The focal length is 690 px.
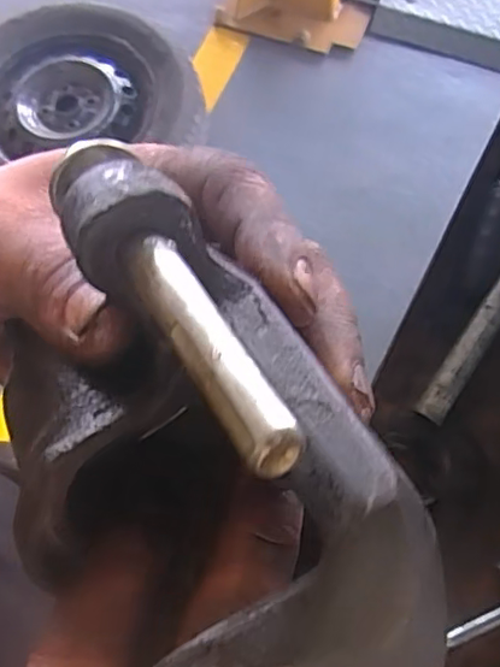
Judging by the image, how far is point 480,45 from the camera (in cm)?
165.1

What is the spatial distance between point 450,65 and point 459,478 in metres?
1.412

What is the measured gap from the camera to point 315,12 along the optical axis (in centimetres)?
175.2

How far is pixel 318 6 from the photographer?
1.725 metres

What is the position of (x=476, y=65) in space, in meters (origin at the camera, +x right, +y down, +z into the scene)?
(0.547, -0.642, 1.650)

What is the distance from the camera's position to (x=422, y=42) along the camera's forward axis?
168.1 cm

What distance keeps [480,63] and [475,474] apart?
141.1 cm

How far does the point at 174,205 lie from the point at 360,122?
1.724 meters

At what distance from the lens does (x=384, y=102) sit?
5.608 feet

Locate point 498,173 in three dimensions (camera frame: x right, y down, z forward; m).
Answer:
(0.212, -0.136, 0.580)

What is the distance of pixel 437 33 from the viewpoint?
166.4 cm

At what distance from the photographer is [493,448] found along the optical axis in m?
0.518

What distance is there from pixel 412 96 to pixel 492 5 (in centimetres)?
28.2

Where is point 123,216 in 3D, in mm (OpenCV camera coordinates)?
(-22, -21, 127)

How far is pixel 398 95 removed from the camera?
1.695 m

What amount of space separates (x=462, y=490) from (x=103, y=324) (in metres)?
0.443

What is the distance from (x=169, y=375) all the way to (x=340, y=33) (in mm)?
1750

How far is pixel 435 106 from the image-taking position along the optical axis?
5.470ft
